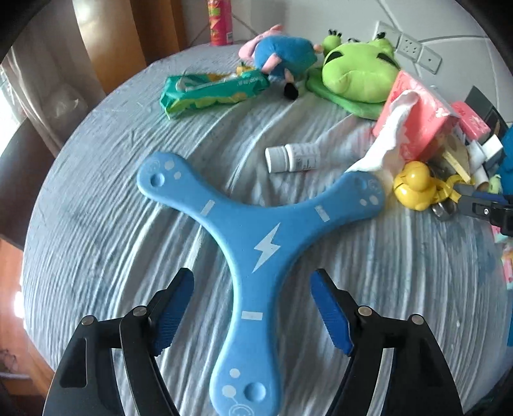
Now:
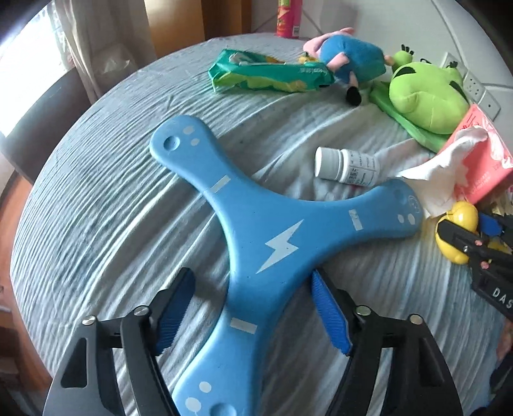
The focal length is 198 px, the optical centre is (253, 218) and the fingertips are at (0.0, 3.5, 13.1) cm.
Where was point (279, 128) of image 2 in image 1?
[231, 139]
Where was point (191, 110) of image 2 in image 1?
[154, 141]
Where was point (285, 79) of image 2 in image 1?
[227, 93]
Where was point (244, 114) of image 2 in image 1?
[200, 134]
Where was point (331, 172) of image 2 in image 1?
[280, 166]
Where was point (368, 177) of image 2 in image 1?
[312, 161]
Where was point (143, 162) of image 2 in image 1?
[126, 196]
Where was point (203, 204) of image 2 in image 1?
[187, 218]
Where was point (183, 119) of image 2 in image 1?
[161, 156]
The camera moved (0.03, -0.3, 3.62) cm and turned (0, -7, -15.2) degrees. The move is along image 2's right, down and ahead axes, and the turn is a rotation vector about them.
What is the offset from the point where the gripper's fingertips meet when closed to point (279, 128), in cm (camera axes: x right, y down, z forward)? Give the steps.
Same point in image 1: (231, 139)
Lens distortion: too large to triangulate
Depth by eye: about 17.6 cm
Right of the camera: about 2.5 cm
Down from the camera: about -8.7 cm
From the fingertips = (right, down, depth) - fingertips = (2.5, -8.7, 17.6) - (0.0, 3.5, 13.1) = (2.5, -12.2, 4.5) cm
Would the fingertips close on that exact spot? no
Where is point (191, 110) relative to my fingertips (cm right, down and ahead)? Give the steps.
Same point in image 1: (154, 141)
Lens distortion: large, but it mostly cancels out here
Corrected for the turn = (154, 141) rotated by (0, 7, 15.2) degrees = (204, 125)
Parallax in y = 125 - 110 = 15 px
Pixels from centre = 125 - 218 = -93 px
Depth = (focal length * move down - pixels from centre * move ahead) / parallax = (198 * (-0.3) - (-93) * 3.62) / 15 = (-59.4 - (-336.66)) / 15 = 277.26 / 15 = 18.5 cm
Right of the camera: about -6.7 cm
Down from the camera: about -11.8 cm
From the fingertips = (right, down, depth) - fingertips = (-6.7, -11.8, 18.5) - (0.0, 3.5, 13.1) = (-6.7, -15.3, 5.4) cm
Would the fingertips close on that exact spot? no
